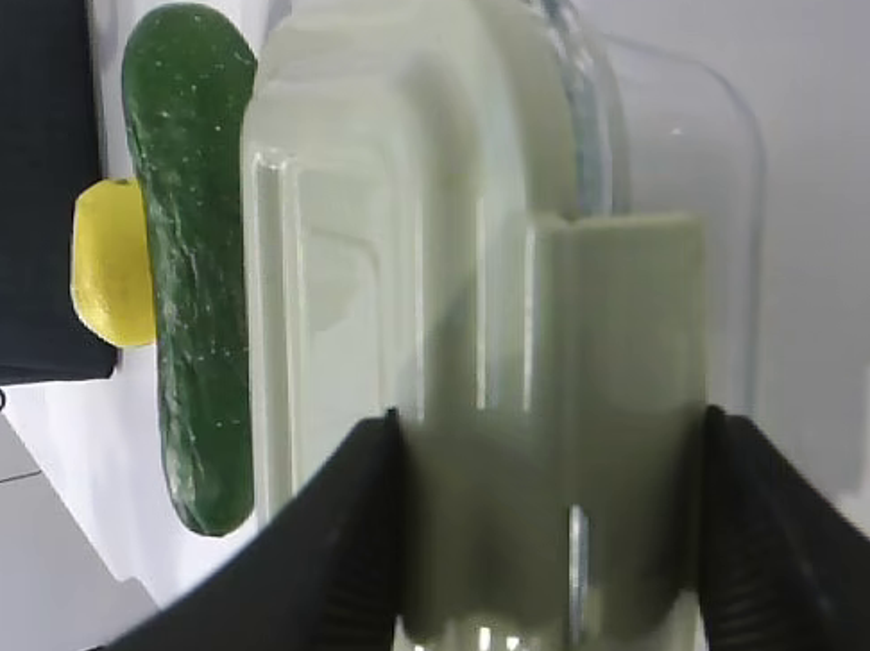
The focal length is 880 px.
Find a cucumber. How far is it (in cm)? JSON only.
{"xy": [190, 65], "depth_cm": 25.5}
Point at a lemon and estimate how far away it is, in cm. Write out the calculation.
Pixel: (111, 281)
Edge pixels: (104, 181), (116, 345)
Span in the image = sqrt((116 - 104)^2 + (345 - 181)^2) = 164 px
Physical span ≈ 6.5 cm
Depth = focal length * physical span / span in the image = 880 * 6.5 / 164 = 34.9 cm
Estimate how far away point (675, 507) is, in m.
0.099
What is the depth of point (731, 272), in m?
0.155
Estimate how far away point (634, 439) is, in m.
0.092
